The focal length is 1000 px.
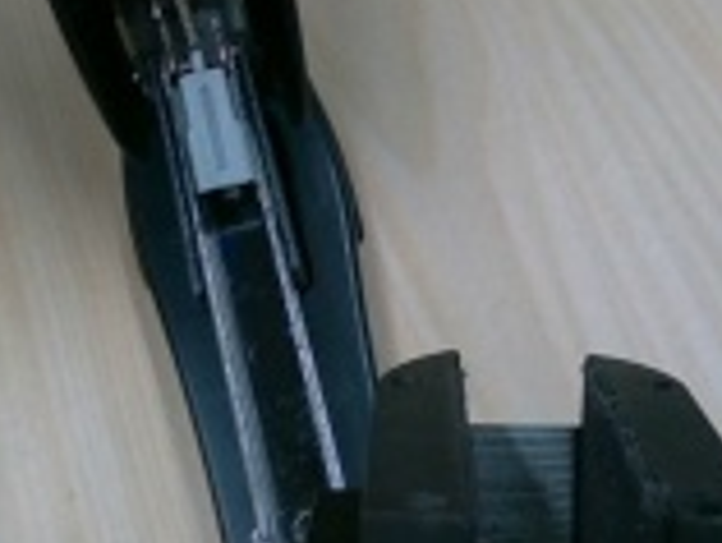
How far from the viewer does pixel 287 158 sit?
22.5cm

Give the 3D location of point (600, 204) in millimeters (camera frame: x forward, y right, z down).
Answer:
(250, 60, -17)

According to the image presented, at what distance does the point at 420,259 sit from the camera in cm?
24.7

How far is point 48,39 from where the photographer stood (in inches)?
11.18

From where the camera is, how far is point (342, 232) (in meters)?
0.23

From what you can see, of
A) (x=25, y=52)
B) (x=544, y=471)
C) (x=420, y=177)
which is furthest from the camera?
(x=25, y=52)

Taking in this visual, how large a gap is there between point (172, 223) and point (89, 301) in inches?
1.22

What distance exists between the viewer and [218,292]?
0.20 m

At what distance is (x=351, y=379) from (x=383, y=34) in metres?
0.11

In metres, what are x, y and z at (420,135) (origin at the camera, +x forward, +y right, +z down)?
(0.263, 0.016, -0.034)

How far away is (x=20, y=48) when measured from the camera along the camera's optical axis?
28.4cm

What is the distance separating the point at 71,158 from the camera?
0.876ft

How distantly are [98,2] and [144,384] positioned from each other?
0.277ft

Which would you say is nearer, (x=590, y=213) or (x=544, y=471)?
(x=544, y=471)

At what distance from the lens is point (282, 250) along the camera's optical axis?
8.25 inches

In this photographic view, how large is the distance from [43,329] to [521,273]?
116mm

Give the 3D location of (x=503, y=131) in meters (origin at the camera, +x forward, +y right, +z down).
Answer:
(0.261, 0.037, -0.036)

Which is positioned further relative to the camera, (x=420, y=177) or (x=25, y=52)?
(x=25, y=52)

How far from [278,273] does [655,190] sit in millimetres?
103

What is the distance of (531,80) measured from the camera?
268mm

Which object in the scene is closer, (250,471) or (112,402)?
(250,471)

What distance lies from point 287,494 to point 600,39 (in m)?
0.15

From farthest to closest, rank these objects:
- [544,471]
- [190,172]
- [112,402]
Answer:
[112,402] > [190,172] > [544,471]
